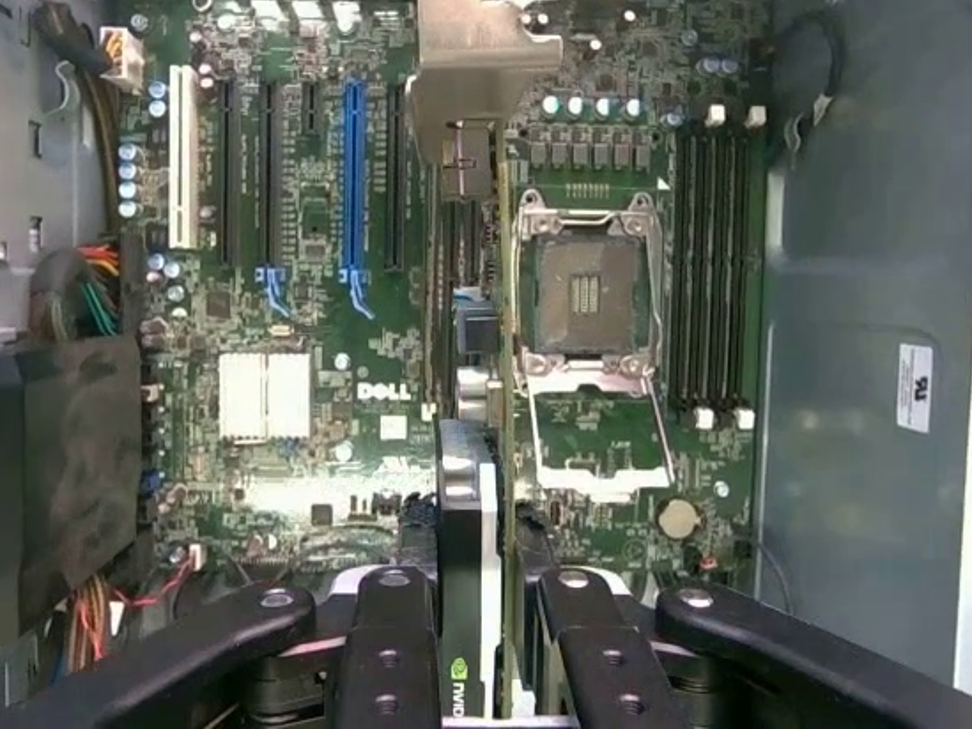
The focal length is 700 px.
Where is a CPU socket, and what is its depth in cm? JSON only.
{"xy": [588, 296], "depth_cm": 34.8}
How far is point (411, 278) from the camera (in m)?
0.346
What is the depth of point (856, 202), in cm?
28.0
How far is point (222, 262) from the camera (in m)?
0.337
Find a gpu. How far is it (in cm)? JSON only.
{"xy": [473, 483], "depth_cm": 13.6}
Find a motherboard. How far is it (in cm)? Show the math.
Location: (298, 393)
Endpoints: (147, 258), (759, 272)
Span in pixels = sqrt((759 - 147)**2 + (272 - 258)**2) = 612 px
Real span ~ 30.3 cm
Distance = focal length * real span / span in pixels = 700 * 30.3 / 612 = 34.7 cm
